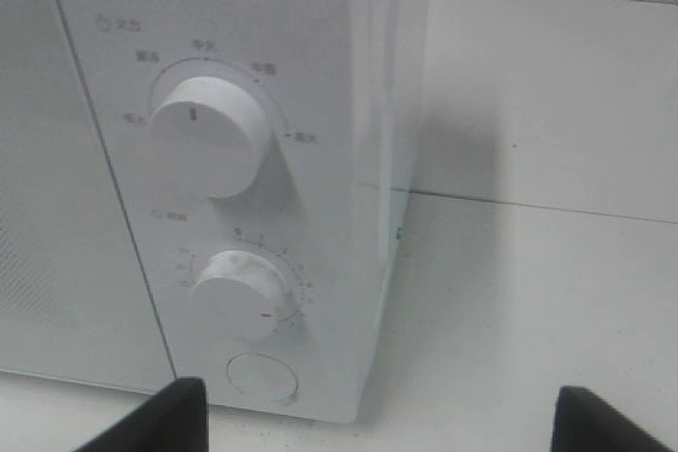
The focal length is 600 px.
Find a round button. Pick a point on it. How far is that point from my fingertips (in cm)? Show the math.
Where the fingertips would meet: pixel (387, 423), depth ≈ 12.0 cm
Round button: pixel (261, 375), depth ≈ 28.7 cm
Forward = object depth - fingertip depth = 28.7 - 12.0 = 16.7 cm
Right of the fingertips ≈ -6.0 cm
Down from the fingertips ≈ 2.0 cm
Straight-line distance = sqrt(forward^2 + right^2 + down^2) = sqrt(16.7^2 + (-6.0)^2 + 2.0^2) = 17.9 cm
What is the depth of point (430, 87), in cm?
66.2
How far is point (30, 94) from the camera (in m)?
0.207
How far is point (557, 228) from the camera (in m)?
0.475
